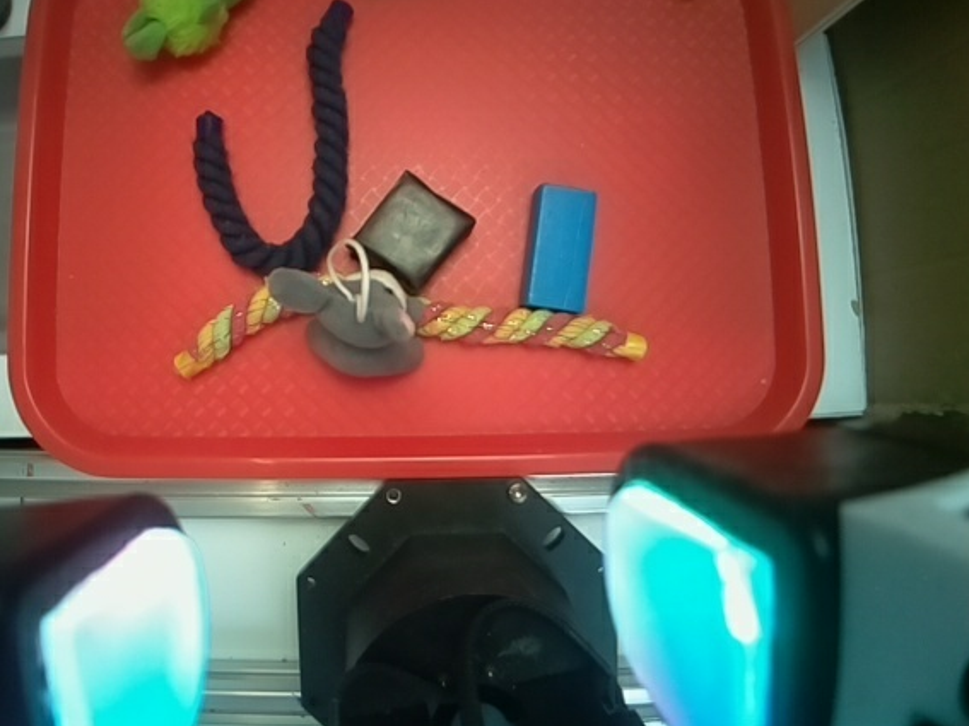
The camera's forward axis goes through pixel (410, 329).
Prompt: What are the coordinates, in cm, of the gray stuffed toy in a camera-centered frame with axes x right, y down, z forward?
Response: -2.4, -0.2, 24.0

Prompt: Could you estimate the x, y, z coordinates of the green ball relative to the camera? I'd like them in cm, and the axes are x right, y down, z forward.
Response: -10.9, -16.0, 26.4

